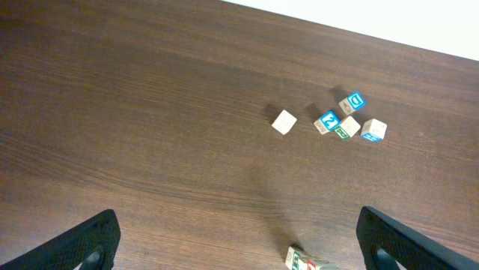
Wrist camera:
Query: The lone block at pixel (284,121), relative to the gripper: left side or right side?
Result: right
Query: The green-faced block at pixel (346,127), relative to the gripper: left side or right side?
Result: right
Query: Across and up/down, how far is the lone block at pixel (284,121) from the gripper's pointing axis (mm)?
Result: 81mm right; 100mm down
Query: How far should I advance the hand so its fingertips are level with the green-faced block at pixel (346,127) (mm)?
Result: 345mm
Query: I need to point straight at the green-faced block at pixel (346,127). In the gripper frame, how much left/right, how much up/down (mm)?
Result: 199mm right; 115mm down
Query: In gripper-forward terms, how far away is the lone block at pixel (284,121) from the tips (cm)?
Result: 34cm
